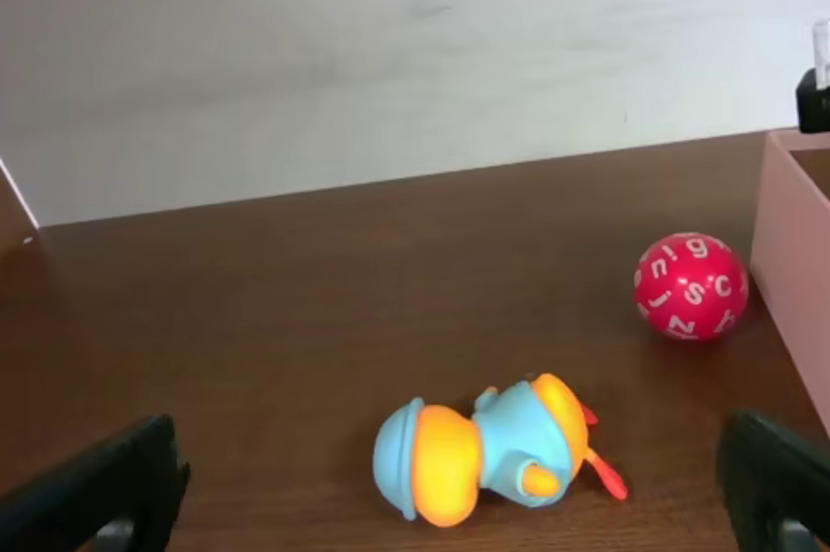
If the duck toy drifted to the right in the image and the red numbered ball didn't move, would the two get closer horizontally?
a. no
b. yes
b. yes

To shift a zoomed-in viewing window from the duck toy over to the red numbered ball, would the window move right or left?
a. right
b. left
a. right

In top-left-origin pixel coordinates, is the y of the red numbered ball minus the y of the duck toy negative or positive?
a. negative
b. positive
a. negative

